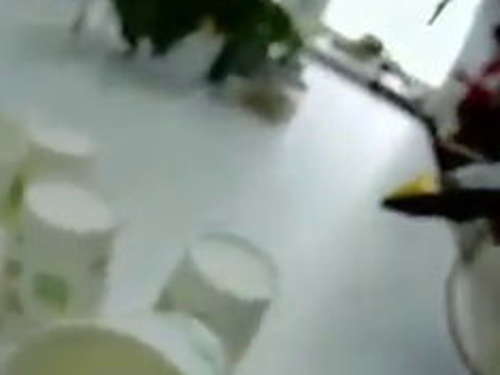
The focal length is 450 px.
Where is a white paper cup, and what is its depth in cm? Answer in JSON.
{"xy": [224, 282], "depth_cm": 22.4}
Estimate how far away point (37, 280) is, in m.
0.221
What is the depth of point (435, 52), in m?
4.270
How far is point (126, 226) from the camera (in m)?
0.376
